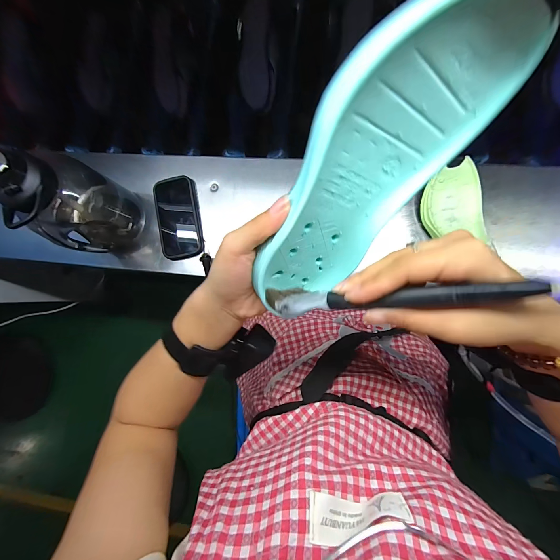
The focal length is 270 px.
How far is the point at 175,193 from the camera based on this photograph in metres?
0.527

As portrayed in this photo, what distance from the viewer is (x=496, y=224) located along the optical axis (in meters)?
0.460

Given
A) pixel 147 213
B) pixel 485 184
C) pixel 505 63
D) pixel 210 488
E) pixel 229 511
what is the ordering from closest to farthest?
pixel 505 63
pixel 229 511
pixel 210 488
pixel 485 184
pixel 147 213

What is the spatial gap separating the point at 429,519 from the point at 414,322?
11.8 cm

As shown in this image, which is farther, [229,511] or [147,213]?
[147,213]

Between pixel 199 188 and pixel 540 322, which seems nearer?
pixel 540 322

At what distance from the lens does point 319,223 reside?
0.643ft

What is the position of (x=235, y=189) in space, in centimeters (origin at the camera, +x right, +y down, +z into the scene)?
(-8.5, -17.3, 52.0)

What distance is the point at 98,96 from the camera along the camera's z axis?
600 millimetres

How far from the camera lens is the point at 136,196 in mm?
526

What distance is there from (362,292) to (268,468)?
155mm

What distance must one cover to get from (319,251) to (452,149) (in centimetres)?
10.8

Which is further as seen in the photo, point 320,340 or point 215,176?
point 215,176

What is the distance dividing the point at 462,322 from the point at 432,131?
0.390 ft

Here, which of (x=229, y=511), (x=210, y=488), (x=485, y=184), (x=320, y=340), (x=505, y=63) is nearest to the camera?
(x=505, y=63)

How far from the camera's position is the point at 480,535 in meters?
0.162

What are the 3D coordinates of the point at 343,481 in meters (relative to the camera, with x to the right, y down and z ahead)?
(0.044, 0.140, 0.188)

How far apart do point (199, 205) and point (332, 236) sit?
0.394 metres

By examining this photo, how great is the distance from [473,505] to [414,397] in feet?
0.507

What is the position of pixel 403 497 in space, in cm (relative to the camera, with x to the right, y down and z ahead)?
(8.1, 14.2, 17.7)

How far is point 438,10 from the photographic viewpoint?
0.400 ft

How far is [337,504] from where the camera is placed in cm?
17.6

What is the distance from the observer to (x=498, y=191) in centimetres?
45.6
